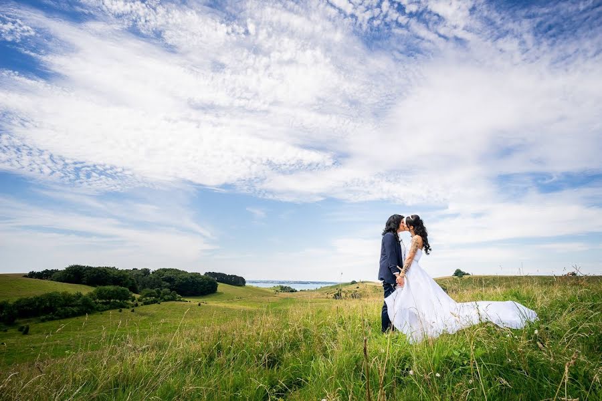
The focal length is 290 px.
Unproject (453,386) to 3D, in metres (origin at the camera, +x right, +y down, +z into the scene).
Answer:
(1.82, 2.23, 3.45)

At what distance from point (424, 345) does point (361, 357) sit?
0.99 m

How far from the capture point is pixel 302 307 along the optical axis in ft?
33.2

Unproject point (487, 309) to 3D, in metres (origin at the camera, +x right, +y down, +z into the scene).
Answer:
(4.01, 2.35, 6.21)

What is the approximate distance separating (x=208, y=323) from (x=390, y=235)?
24.3 ft

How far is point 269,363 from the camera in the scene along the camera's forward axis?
625 cm

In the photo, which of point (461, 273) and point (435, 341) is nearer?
point (435, 341)

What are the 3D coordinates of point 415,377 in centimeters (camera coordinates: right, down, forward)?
(155, 239, 389)

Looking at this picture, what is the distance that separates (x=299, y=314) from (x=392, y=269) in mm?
3444

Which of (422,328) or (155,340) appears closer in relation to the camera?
(422,328)

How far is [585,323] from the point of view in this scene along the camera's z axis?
452 centimetres

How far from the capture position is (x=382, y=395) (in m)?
2.08

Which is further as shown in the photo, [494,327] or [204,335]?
[204,335]

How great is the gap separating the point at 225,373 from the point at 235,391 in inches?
21.1

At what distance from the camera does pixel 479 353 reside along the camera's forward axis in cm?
397

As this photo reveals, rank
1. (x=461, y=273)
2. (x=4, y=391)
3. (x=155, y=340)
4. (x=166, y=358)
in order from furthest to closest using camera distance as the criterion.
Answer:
(x=461, y=273), (x=155, y=340), (x=166, y=358), (x=4, y=391)

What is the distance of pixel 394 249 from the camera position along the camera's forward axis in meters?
7.79

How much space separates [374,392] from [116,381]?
4332mm

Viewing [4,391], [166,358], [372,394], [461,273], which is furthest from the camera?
[461,273]

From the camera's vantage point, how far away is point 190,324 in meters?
11.1

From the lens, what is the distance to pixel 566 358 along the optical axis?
310cm

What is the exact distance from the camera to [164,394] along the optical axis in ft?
14.6

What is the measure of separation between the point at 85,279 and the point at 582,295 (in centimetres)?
9774
